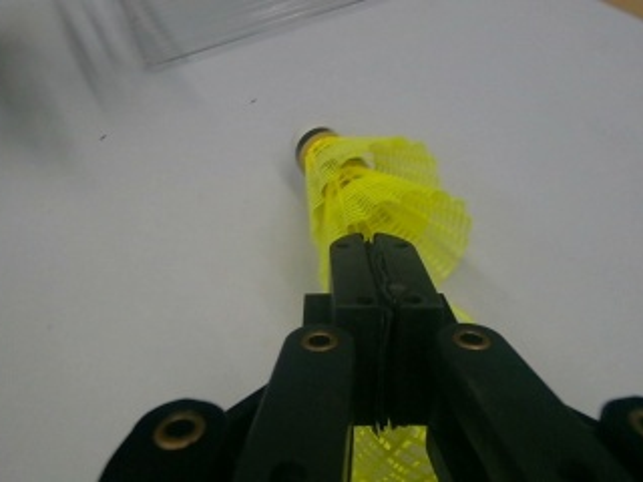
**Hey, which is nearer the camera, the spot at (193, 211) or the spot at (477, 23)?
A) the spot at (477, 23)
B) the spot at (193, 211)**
B

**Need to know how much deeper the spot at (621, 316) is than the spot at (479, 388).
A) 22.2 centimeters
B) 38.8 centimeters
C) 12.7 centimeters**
C

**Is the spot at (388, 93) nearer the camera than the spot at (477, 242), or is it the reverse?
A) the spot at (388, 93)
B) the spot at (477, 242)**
B

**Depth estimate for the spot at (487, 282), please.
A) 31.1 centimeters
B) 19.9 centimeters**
B

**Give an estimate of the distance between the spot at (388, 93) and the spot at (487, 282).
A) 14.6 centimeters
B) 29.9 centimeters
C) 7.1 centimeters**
A

